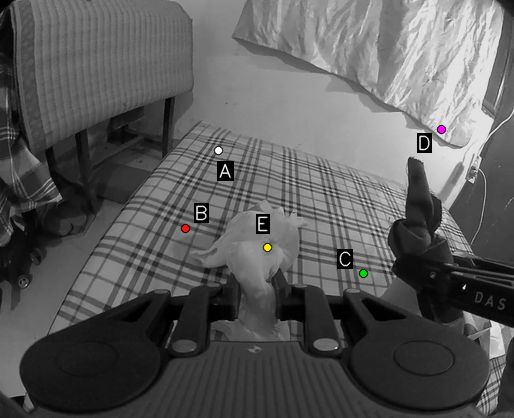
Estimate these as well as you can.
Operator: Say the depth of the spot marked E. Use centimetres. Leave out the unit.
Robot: 14.4
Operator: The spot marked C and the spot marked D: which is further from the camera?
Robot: spot marked D
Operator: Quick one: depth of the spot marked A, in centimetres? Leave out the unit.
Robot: 55.5
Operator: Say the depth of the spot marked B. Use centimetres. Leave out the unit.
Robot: 35.2
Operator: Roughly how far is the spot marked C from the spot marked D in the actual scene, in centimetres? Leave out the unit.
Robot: 107.4
